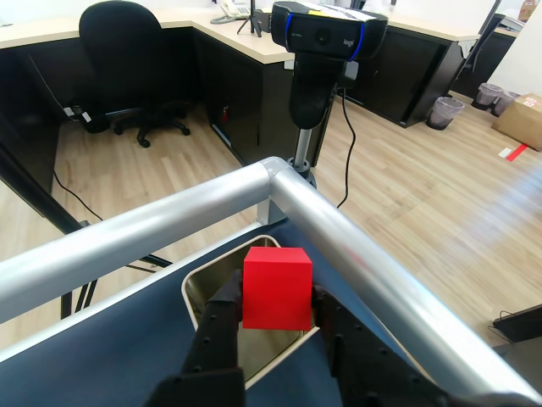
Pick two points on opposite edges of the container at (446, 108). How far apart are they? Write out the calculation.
Physical size ≈ 16.5 cm
Edge pixels: (433, 108), (453, 118)
Size in the image = sqrt((453 - 433)^2 + (118 - 108)^2) = 22 px
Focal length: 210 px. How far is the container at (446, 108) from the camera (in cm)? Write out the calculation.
Depth = focal length * physical size / size in the image = 210 * 16.5 / 22 = 157.5 cm
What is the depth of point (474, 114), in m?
1.77
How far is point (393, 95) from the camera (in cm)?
170.6
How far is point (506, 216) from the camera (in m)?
1.14
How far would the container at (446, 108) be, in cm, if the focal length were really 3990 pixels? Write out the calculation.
Depth = focal length * physical size / size in the image = 3990 * 16.5 / 22 = 2992.5 cm
